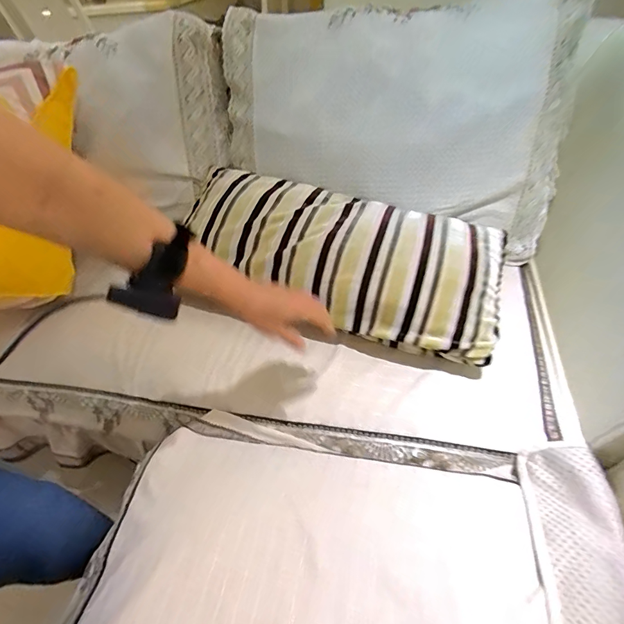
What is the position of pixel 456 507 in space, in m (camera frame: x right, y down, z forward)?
(0.202, 0.273, 0.535)

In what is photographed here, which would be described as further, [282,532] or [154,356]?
[154,356]

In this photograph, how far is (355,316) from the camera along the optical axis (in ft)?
2.23

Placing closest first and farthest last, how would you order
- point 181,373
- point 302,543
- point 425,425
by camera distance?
point 302,543, point 425,425, point 181,373

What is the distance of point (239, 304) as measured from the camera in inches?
17.80

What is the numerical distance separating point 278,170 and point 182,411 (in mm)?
559

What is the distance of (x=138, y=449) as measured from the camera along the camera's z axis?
0.78 meters

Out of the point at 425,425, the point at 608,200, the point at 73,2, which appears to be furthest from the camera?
the point at 73,2

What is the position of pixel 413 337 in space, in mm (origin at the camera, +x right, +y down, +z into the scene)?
(172, 43, 652)

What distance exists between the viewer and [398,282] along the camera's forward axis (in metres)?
0.67

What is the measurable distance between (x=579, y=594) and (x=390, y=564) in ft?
0.70

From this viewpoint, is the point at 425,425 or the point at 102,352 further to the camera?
the point at 102,352

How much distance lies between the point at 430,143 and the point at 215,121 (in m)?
0.50

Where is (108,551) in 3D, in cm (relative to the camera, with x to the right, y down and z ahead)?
(-29.7, 35.0, 55.9)

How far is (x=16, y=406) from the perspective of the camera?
0.81 metres

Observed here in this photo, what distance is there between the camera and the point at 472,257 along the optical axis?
2.279ft

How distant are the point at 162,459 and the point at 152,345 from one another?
8.85 inches

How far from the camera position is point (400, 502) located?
0.55 meters

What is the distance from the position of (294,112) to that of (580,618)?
3.109 ft

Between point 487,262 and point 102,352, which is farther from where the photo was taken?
point 102,352

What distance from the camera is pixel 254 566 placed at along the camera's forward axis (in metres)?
0.48

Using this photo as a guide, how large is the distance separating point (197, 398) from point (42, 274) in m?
0.47

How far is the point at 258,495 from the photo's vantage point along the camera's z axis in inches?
22.03
